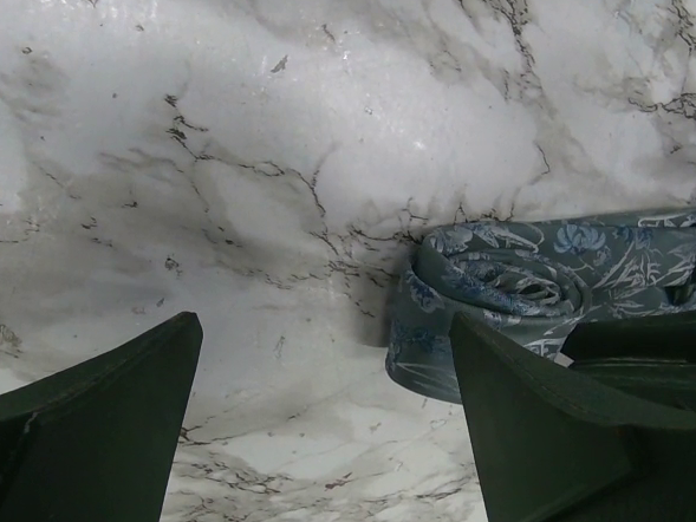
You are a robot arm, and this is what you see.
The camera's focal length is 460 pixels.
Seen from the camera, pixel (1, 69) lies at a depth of 12.3 cm.
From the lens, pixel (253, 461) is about 20.2 cm away.
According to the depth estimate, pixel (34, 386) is 8.8 cm from the camera.
